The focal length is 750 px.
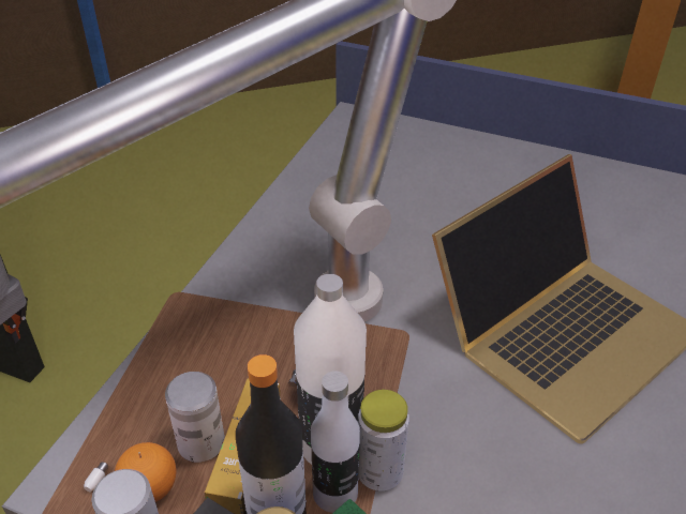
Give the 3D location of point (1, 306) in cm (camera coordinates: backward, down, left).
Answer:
(-83.7, 5.6, 38.3)

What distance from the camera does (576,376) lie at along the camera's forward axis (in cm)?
113.5

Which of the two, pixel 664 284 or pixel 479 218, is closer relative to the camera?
pixel 479 218

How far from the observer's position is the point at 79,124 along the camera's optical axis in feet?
2.523

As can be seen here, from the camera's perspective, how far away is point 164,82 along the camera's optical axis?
80.3 centimetres

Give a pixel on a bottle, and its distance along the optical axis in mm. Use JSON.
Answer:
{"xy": [327, 351], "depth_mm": 869}

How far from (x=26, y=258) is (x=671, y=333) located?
2135mm

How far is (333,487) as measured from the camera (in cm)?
93.6

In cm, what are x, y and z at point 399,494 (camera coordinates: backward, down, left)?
(-99.7, 31.7, -7.5)

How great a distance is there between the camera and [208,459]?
3.374 ft

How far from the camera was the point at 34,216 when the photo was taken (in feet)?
9.050

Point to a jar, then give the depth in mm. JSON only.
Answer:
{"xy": [383, 439], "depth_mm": 917}

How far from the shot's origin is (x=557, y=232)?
4.161ft

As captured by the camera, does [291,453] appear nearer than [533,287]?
Yes

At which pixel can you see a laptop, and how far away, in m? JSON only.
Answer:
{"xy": [551, 306], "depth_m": 1.246}

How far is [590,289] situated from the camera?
127.8 cm

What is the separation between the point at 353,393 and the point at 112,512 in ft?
1.018

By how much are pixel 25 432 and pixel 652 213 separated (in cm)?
168.2

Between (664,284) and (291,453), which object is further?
(664,284)

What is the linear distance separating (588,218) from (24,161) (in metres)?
1.059

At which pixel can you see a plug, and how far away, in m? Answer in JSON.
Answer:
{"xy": [95, 477], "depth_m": 0.995}
